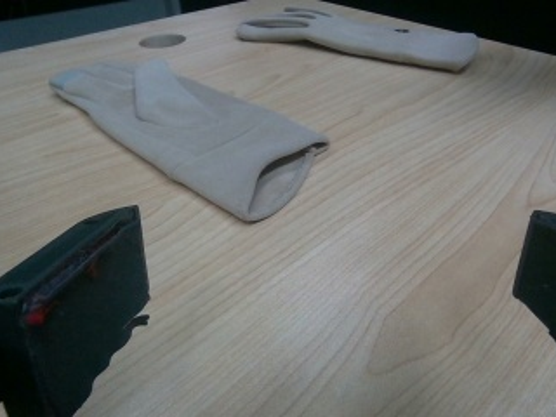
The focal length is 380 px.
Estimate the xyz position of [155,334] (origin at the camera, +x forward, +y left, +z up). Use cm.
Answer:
(14.2, 4.5, -4.7)

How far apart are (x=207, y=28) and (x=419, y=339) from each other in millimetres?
431

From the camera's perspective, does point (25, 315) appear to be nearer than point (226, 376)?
Yes

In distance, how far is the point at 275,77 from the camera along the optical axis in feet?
1.07

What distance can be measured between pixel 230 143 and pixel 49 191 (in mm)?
106

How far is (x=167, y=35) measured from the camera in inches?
17.02

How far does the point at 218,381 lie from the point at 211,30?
416 mm

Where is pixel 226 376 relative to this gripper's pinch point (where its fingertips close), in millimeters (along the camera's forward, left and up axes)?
(16, 32, -50)

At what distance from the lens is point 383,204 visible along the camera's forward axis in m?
0.19

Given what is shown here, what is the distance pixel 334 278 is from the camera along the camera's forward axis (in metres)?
0.16

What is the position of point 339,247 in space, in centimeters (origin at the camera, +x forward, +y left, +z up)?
(17.2, -2.9, -1.8)

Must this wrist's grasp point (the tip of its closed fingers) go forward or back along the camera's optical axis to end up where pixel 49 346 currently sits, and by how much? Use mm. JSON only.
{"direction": "back", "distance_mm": 54}

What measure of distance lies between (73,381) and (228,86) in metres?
0.29

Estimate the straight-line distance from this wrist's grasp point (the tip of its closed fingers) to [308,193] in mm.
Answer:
92

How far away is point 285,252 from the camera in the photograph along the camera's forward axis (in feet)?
0.56

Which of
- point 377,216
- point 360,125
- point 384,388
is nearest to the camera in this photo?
point 384,388

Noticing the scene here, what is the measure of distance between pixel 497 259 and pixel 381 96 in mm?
172

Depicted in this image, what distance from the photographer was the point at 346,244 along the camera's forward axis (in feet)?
0.57

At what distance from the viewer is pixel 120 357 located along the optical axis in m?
0.14

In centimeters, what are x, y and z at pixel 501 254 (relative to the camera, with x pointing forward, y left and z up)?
(16.5, -10.1, -2.1)

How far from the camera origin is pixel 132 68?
0.35 m

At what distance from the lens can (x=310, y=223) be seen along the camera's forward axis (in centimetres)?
18.6

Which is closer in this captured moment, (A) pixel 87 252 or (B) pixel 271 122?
(A) pixel 87 252

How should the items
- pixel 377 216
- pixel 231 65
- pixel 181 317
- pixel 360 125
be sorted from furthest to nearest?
pixel 231 65, pixel 360 125, pixel 377 216, pixel 181 317

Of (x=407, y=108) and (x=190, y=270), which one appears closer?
(x=190, y=270)

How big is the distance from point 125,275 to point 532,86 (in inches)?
13.49

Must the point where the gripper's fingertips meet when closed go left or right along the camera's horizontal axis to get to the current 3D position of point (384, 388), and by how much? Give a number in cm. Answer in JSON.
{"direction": "right", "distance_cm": 2.0}
